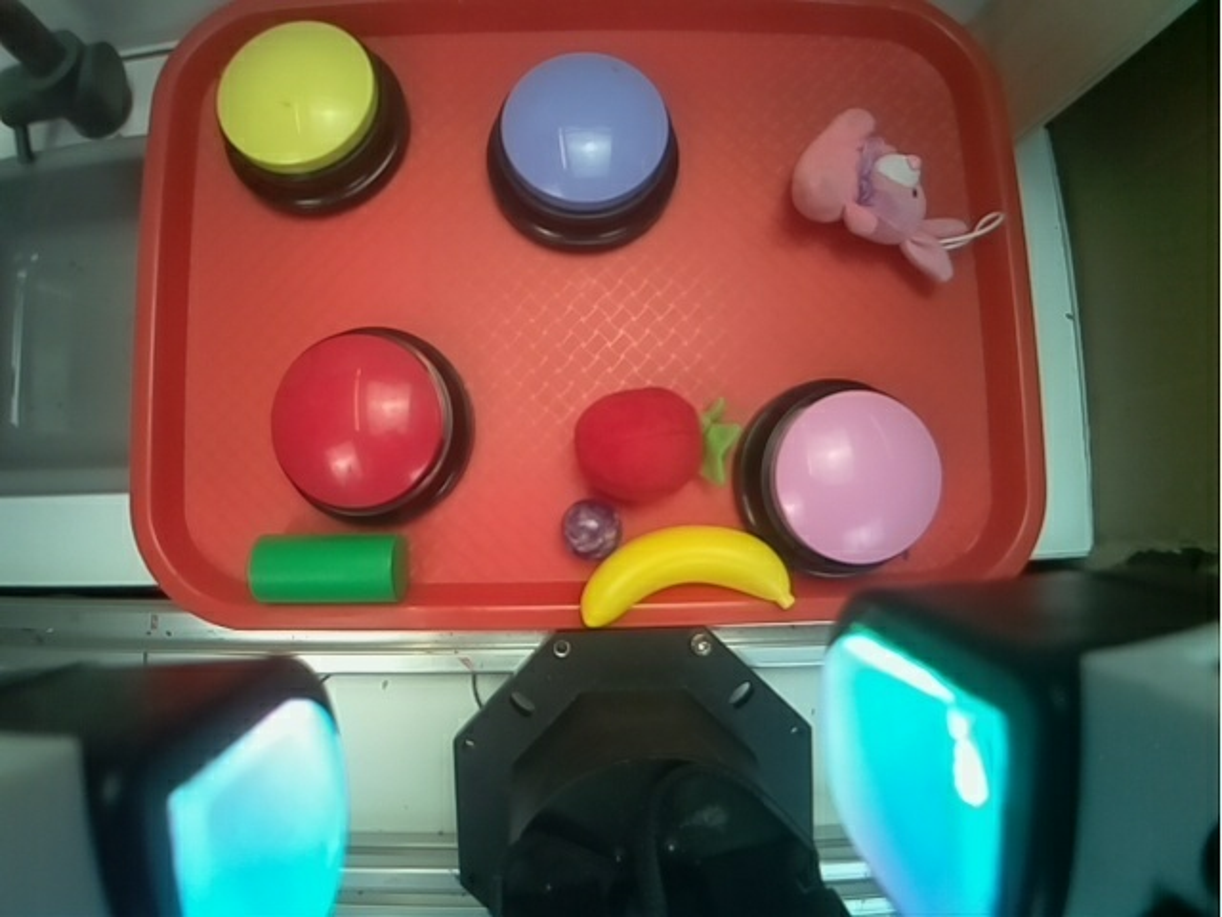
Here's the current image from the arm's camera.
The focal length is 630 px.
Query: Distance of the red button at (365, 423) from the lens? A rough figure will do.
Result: 24 centimetres.
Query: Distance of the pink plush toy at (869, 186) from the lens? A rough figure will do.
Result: 27 centimetres.
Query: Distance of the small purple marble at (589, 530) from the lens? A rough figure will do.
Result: 26 centimetres.
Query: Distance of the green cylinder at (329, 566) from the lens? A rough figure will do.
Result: 25 centimetres.
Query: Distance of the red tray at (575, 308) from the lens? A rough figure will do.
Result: 28 centimetres.
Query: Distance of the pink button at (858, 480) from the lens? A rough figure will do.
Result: 24 centimetres.
